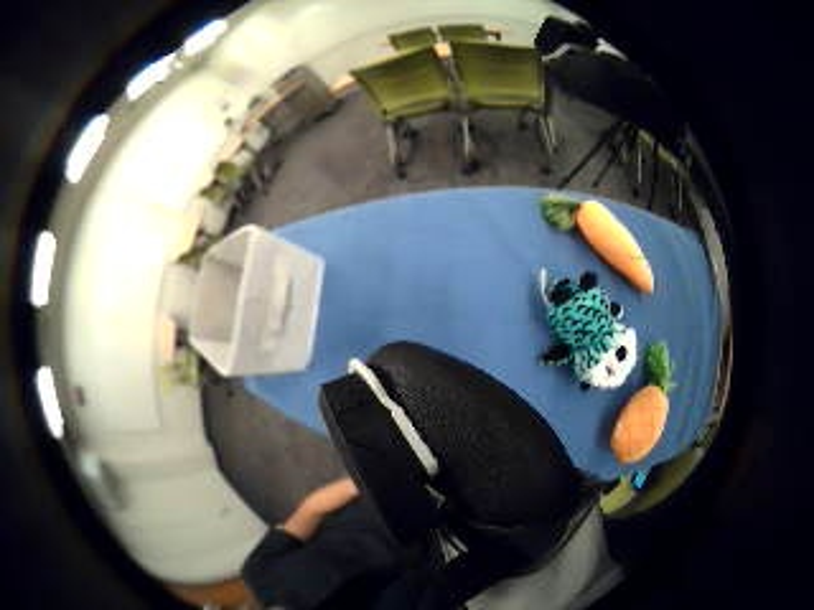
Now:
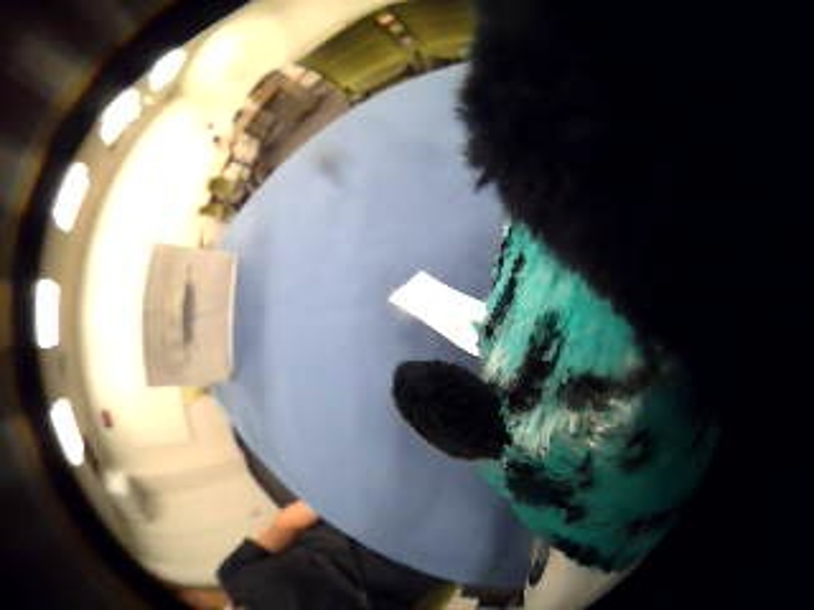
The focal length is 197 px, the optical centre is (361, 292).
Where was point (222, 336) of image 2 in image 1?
[306, 330]
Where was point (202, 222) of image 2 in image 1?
[200, 203]
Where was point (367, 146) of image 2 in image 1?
[477, 228]
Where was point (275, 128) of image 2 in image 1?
[288, 123]
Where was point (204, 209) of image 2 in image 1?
[204, 191]
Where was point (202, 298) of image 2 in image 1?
[295, 294]
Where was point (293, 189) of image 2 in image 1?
[408, 230]
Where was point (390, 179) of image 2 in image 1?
[493, 258]
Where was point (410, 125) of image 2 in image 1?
[504, 228]
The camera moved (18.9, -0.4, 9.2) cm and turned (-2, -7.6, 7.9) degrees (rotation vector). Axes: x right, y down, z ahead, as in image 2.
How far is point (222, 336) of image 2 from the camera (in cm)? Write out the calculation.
Same point in image 1: (306, 330)
Lens distortion: too large to triangulate
Depth by eye ≈ 28.3 cm
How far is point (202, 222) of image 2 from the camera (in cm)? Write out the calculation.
Same point in image 1: (200, 203)
Lens distortion: too large to triangulate
Depth by eye ≈ 228.4 cm
